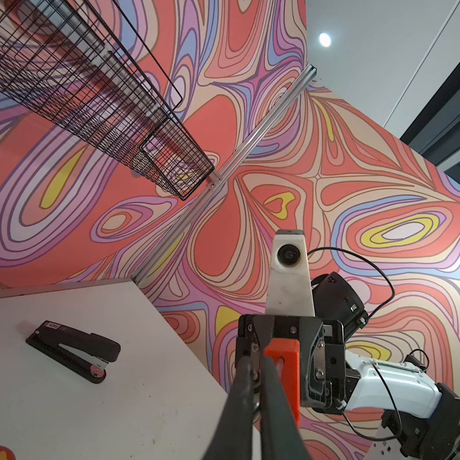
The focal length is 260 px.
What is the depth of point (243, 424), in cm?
6.4
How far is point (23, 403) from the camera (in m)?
0.392
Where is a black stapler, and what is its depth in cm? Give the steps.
Location: (85, 352)
Edge pixels: (41, 324), (106, 364)
Span in the image = sqrt((106 - 41)^2 + (364 - 324)^2) = 76 px
Physical span: about 14.3 cm
Distance = focal length * physical span / span in the image = 260 * 14.3 / 76 = 48.9 cm
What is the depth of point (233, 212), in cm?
92.5
